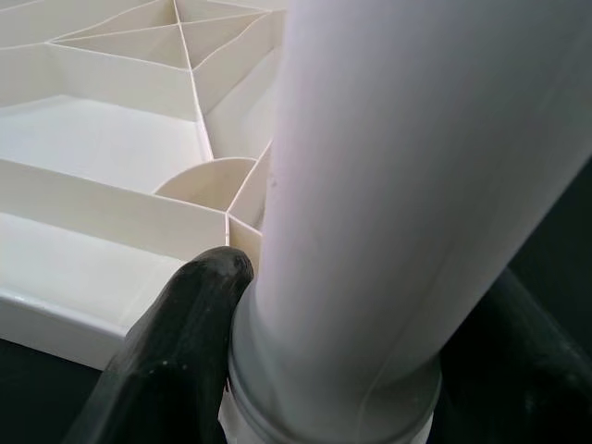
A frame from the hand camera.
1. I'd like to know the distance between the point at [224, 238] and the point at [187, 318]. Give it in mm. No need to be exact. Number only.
79
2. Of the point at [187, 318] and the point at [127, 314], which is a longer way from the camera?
point at [127, 314]
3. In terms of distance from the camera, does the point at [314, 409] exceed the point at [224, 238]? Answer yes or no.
no
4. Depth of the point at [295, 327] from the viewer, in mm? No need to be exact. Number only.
56
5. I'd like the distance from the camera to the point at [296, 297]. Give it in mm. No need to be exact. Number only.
54
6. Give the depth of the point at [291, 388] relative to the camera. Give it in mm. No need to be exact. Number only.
62
